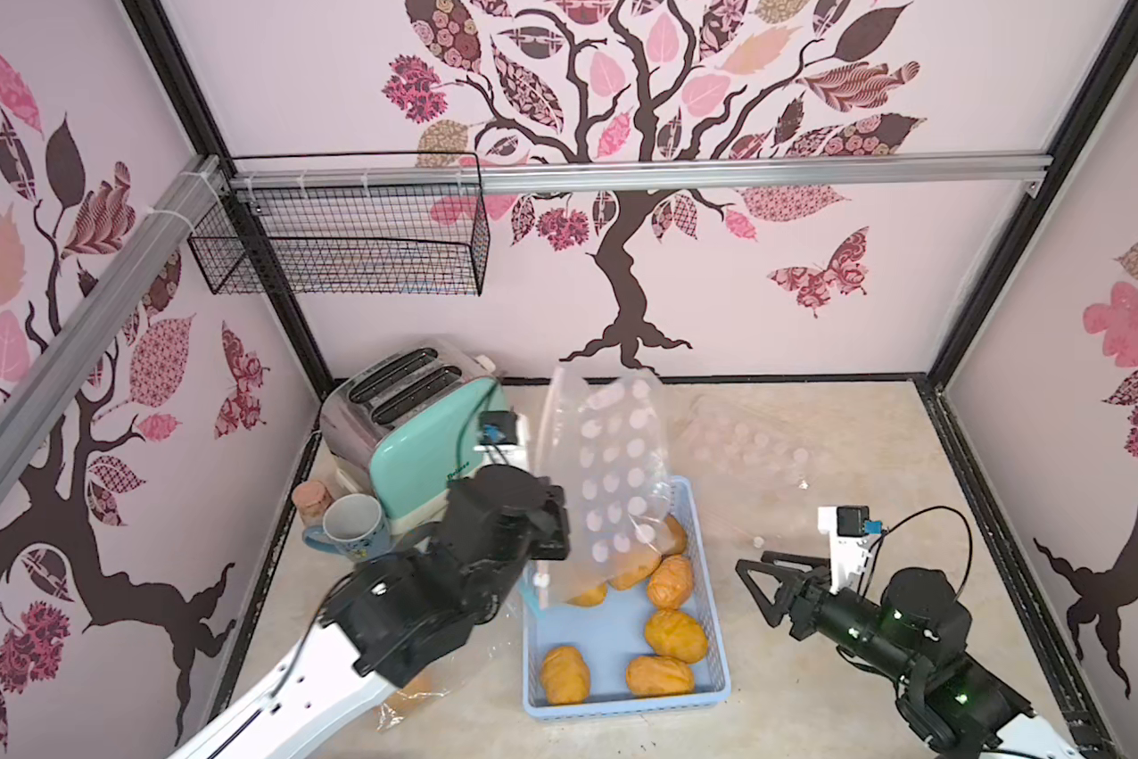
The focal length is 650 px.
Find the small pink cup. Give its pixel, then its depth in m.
(311, 498), 0.927 m
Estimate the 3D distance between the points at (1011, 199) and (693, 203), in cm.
49.9
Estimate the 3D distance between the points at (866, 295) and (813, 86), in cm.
40.7
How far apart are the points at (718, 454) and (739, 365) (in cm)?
22.2
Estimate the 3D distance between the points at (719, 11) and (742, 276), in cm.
41.4
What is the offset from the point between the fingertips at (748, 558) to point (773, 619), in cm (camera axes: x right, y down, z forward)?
1.0, 5.0, -7.5
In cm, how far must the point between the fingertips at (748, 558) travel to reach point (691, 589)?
21.0
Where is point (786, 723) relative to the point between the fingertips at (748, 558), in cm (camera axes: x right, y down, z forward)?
6.9, 23.2, 9.3
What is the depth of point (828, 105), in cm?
89.7
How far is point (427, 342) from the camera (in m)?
1.025
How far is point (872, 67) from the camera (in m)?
0.854
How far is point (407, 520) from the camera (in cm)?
99.4
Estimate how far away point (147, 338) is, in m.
0.799
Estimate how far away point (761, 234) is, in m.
1.062
